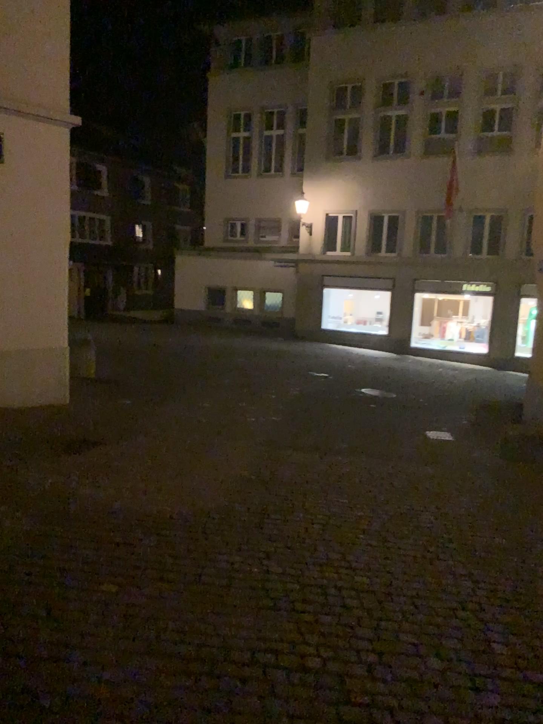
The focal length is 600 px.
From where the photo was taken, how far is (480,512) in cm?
488

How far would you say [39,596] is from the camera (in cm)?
300

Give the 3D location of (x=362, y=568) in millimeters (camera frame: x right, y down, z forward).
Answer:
(557, 1303, 3660)

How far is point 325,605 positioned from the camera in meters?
3.15

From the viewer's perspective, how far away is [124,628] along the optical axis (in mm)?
2770

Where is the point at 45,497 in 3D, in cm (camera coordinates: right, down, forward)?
(-164, 104, 438)

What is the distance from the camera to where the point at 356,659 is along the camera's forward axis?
8.78 ft

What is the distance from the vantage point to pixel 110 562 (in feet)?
11.3

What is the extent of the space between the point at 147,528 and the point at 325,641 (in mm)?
1607

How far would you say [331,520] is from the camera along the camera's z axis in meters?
4.48

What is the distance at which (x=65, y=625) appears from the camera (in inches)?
109

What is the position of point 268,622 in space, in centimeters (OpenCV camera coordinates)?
(-1, 130, 293)

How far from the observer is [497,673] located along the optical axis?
8.79ft

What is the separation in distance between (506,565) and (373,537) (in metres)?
0.87
